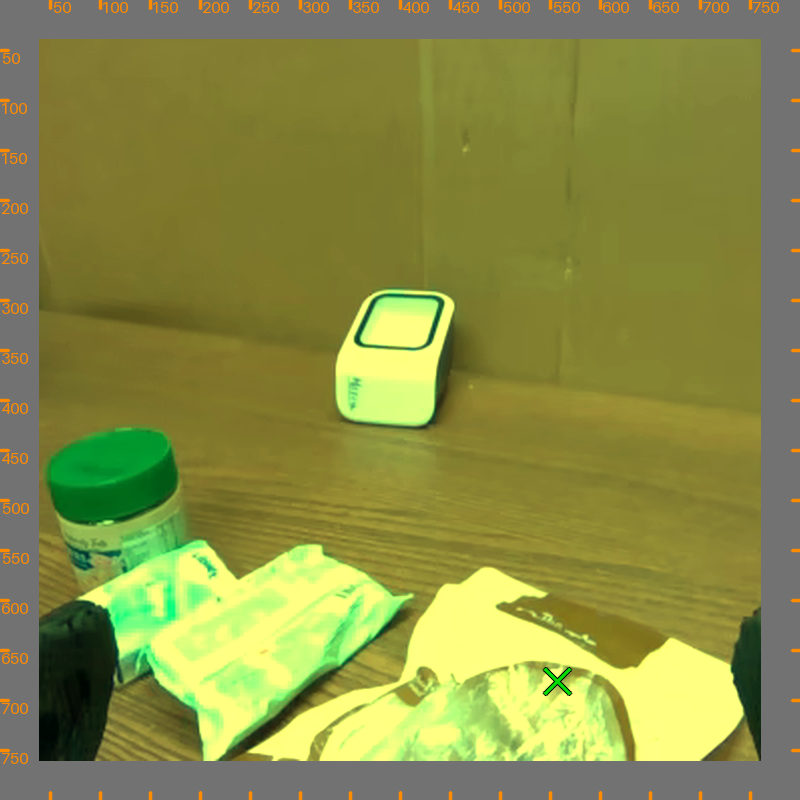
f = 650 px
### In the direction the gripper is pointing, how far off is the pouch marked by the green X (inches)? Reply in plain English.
I'd say 5.2in.

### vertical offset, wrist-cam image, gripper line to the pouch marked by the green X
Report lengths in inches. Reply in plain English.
I'd say 6.2in down.

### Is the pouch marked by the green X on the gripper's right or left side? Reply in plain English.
I'm going with right.

